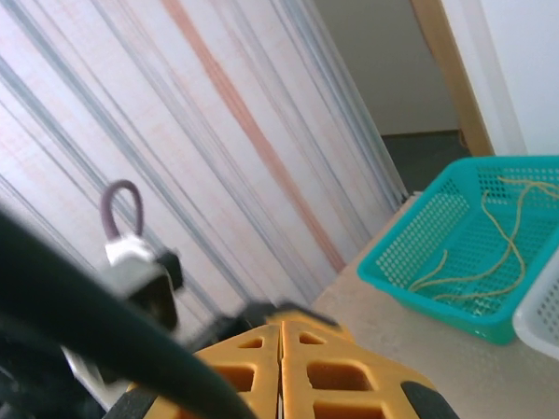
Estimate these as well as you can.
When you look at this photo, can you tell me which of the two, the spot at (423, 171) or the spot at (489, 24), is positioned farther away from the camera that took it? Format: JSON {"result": "spot at (423, 171)"}
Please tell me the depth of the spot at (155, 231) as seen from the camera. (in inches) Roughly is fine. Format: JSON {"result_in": 28}
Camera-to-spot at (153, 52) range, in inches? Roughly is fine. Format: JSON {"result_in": 26}
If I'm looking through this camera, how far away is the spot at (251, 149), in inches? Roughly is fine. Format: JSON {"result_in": 31}
